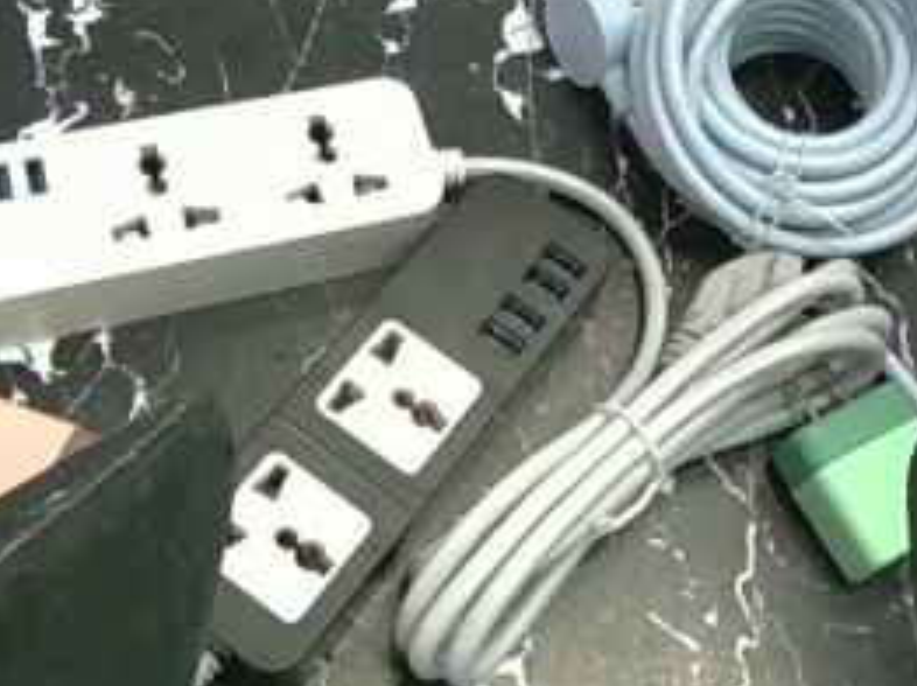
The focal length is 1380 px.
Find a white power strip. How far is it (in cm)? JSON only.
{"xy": [71, 232], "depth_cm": 37.9}
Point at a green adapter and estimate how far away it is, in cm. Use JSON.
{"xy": [841, 467], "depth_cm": 39.3}
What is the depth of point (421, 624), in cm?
34.2
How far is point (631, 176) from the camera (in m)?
0.458
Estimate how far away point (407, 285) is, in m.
0.390
